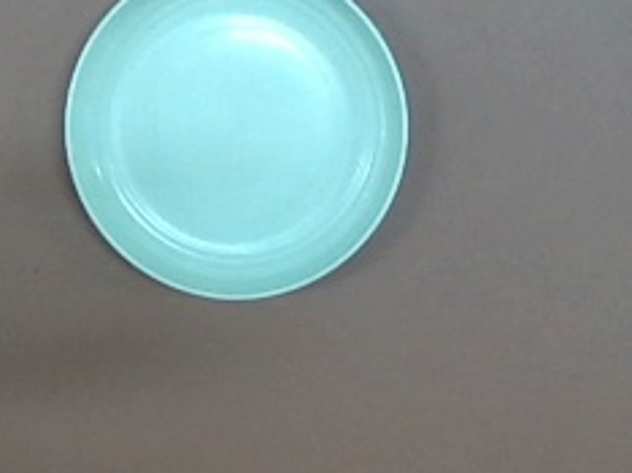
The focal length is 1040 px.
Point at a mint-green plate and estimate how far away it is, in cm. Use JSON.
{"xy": [239, 125], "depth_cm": 62.1}
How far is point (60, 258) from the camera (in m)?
0.65
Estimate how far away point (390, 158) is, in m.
0.62
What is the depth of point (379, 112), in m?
0.61
